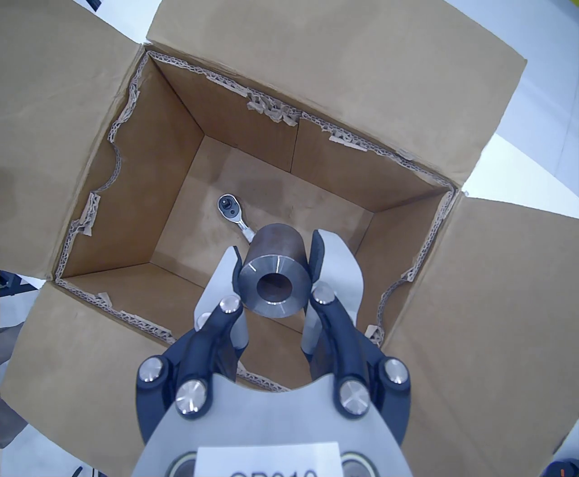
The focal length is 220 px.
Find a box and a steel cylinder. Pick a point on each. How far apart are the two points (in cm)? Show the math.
Box: at (350, 119), depth ≈ 17.7 cm
Steel cylinder: at (274, 282), depth ≈ 11.3 cm
Difference across the image ≈ 13.8 cm
Depth difference = 17.7 − 11.3 = 6.4 cm
Straight-line distance = √(difference across the image² + depth difference²) = √(13.8² + 6.4²) = 15.2 cm
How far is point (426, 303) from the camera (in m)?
0.176
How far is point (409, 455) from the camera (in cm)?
14.5
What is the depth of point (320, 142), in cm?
20.8
